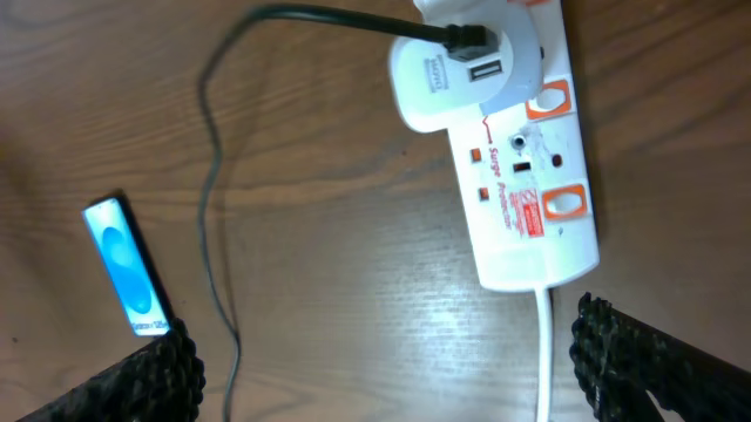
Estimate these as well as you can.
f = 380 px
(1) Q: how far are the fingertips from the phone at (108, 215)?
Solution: ~16 in
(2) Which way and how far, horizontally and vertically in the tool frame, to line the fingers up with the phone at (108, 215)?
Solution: left 11 in, then down 4 in
